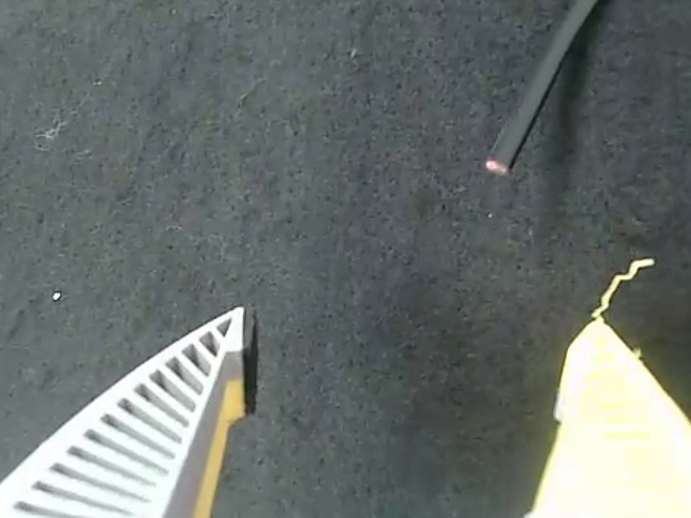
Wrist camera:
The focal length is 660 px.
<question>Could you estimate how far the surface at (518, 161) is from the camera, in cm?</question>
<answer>15.5 cm or so.</answer>
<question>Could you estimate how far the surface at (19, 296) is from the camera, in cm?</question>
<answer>18.4 cm or so.</answer>
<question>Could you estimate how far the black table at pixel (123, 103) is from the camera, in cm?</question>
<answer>18.7 cm or so.</answer>
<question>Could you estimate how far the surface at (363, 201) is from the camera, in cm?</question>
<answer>16.2 cm or so.</answer>
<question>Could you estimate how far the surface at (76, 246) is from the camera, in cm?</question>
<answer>18.2 cm or so.</answer>
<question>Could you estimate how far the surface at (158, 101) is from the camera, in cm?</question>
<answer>18.4 cm or so.</answer>
